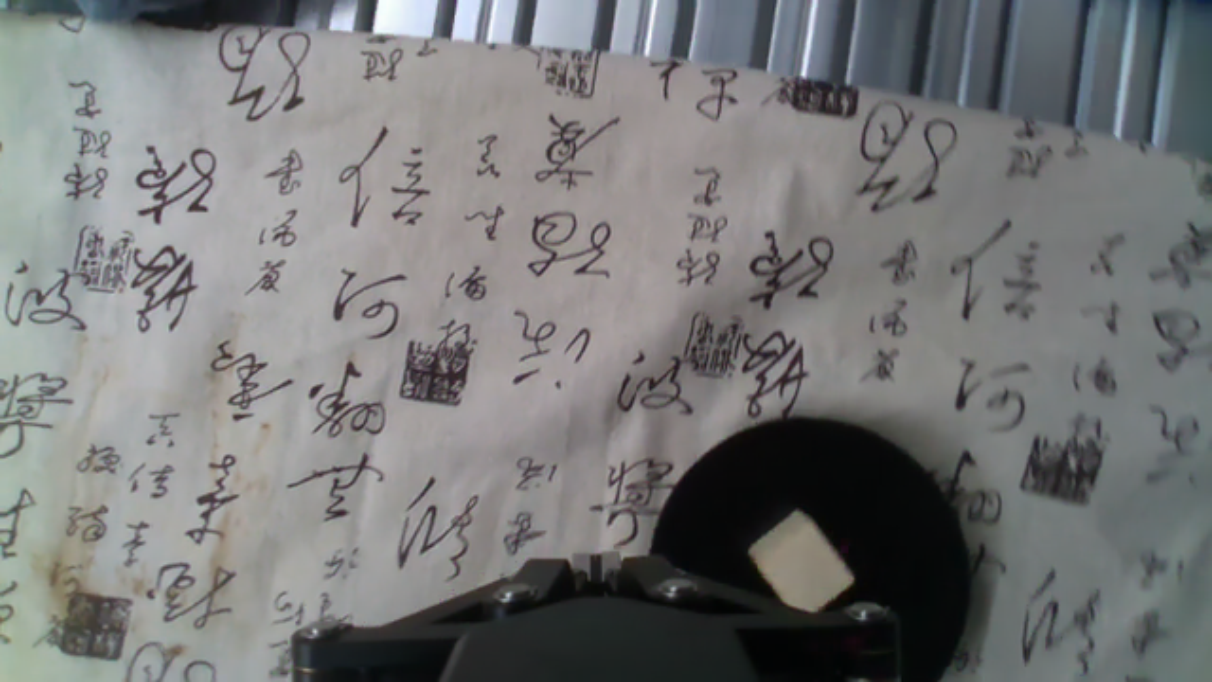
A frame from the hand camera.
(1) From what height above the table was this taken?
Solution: 41.6 cm
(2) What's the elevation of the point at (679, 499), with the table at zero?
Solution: 1.9 cm
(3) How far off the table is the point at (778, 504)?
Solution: 1.7 cm
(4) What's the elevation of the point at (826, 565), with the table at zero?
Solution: 4.7 cm
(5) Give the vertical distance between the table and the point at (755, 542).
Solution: 1.9 cm
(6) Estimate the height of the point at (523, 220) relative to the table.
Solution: 0.0 cm
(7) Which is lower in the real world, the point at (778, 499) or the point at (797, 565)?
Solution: The point at (778, 499)
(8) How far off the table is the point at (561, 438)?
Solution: 0.0 cm
